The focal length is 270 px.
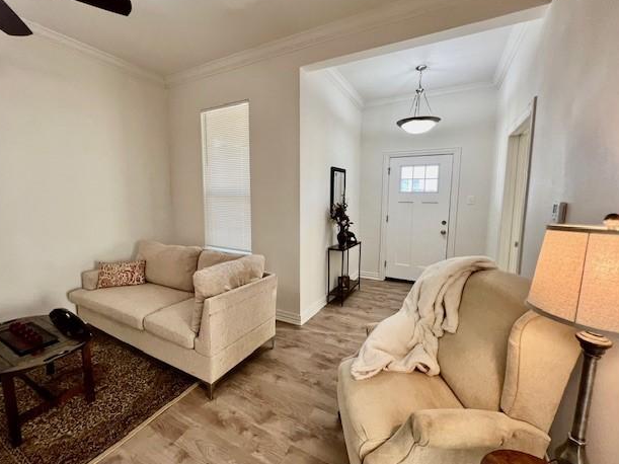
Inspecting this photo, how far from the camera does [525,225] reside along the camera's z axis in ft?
6.83

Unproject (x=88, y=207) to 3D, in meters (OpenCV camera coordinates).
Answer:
(-2.36, -0.27, 2.90)

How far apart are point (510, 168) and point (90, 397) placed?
4050 mm

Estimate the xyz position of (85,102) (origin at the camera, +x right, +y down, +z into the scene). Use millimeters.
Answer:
(-2329, -1345, 2804)

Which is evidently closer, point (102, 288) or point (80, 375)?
point (80, 375)

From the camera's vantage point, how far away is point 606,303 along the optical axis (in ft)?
2.16

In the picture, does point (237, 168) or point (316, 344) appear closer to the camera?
point (316, 344)

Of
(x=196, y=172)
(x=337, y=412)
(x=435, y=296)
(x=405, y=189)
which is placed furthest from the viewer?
(x=405, y=189)

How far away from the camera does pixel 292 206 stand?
2.84 meters

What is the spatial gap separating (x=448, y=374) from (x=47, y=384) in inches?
106

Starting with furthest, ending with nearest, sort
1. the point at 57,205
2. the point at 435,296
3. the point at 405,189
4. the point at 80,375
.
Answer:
the point at 405,189 > the point at 57,205 > the point at 80,375 > the point at 435,296

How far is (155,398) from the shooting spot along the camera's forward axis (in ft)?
6.14

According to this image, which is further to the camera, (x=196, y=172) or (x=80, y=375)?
(x=196, y=172)

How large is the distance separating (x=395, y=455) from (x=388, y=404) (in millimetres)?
221

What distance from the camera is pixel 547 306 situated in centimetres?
75

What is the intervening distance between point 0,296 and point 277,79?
3192mm

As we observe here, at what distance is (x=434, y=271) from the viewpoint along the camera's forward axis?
5.34 ft

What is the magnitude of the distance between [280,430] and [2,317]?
8.70 ft

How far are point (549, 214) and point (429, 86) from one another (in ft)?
9.15

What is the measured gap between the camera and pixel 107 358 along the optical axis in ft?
7.58

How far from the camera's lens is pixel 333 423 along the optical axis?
1702 mm

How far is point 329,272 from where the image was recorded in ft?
11.8

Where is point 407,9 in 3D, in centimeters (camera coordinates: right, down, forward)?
(77, -174, 210)
